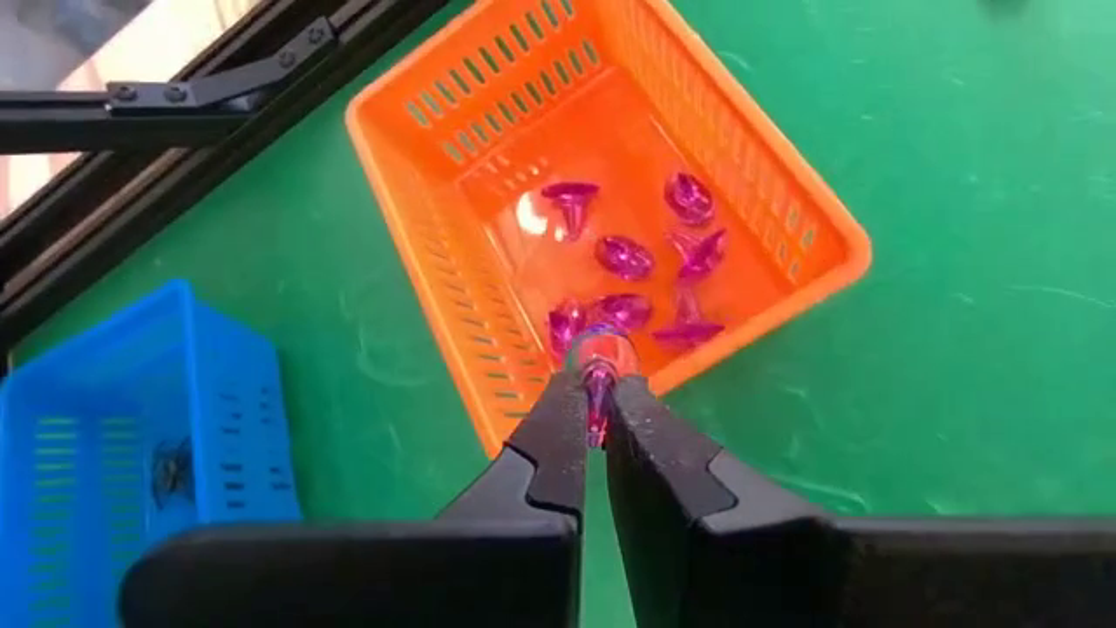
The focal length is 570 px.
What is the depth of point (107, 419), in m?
0.268
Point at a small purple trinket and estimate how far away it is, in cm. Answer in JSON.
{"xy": [625, 259], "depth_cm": 21.4}
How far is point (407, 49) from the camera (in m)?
0.286
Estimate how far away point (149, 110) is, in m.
0.263
